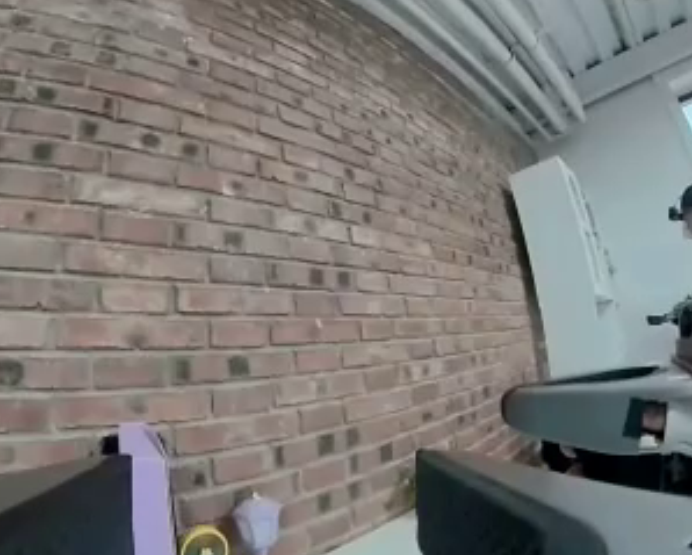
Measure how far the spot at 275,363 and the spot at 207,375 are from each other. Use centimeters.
13.7 cm
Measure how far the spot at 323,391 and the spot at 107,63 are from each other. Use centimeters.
80.6 cm
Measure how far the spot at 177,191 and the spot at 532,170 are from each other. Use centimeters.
167.5 cm
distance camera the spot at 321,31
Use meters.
1.058 m
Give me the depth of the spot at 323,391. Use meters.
0.707 m
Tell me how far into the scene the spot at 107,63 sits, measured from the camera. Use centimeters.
53.3 cm
